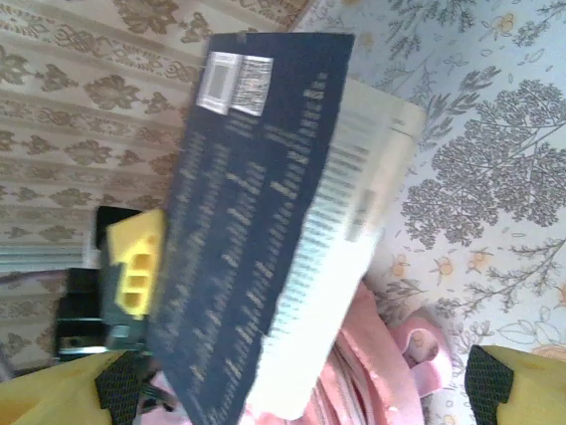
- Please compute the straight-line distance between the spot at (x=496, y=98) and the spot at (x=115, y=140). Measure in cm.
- 56.1 cm
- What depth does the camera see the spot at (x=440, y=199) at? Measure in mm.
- 326 mm
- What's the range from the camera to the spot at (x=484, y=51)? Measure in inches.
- 11.9 in
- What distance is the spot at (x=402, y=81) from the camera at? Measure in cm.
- 36.3 cm
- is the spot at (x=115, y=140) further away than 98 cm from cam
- no
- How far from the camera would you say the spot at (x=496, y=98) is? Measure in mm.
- 293 mm
